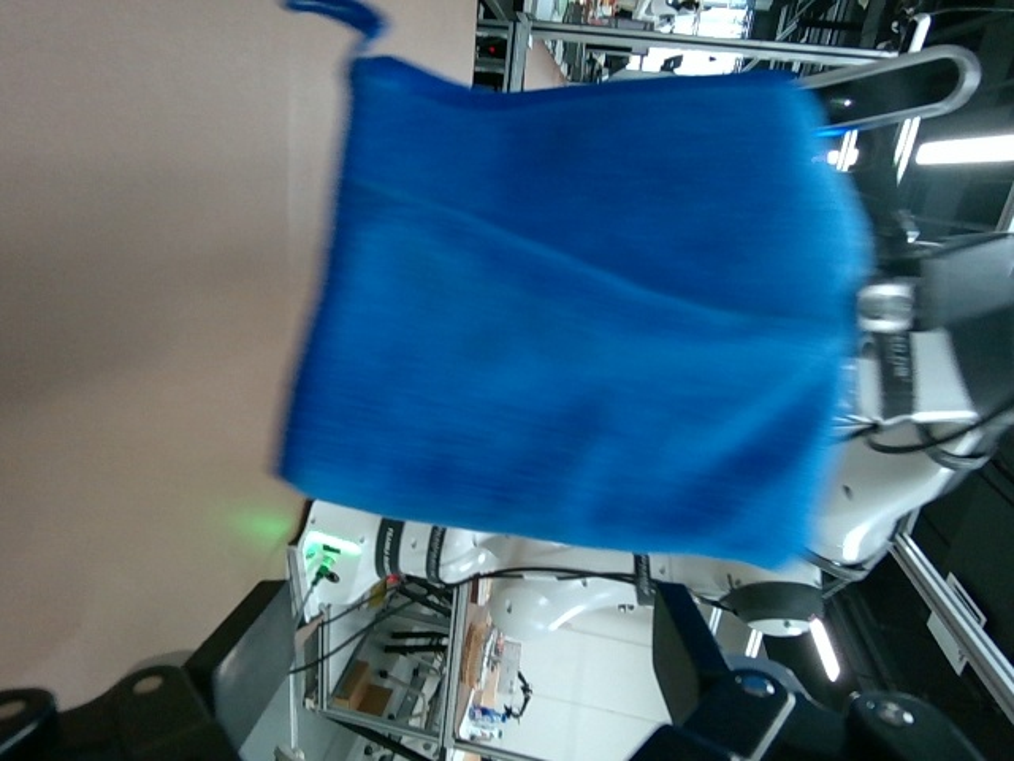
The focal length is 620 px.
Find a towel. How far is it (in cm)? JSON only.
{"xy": [571, 302], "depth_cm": 15.8}
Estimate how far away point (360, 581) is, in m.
0.956
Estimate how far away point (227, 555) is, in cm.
69.7
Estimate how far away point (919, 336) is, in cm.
27.4
